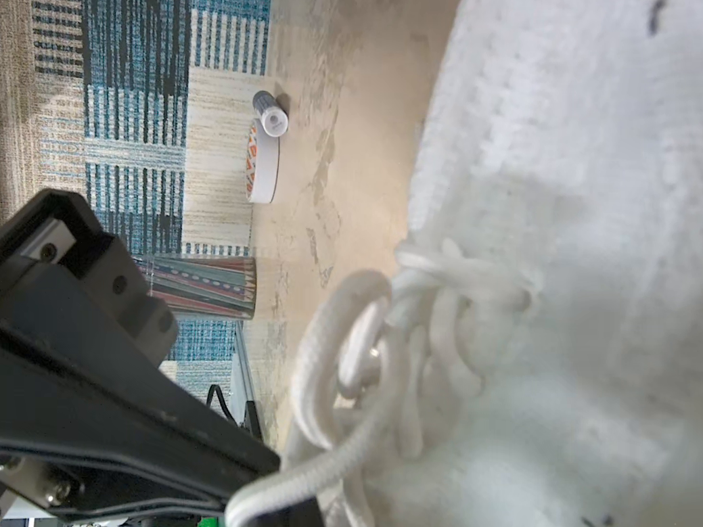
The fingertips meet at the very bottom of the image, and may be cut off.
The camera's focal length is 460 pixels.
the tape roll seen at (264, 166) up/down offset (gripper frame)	2.2 inches down
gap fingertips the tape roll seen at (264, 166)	16.9 inches
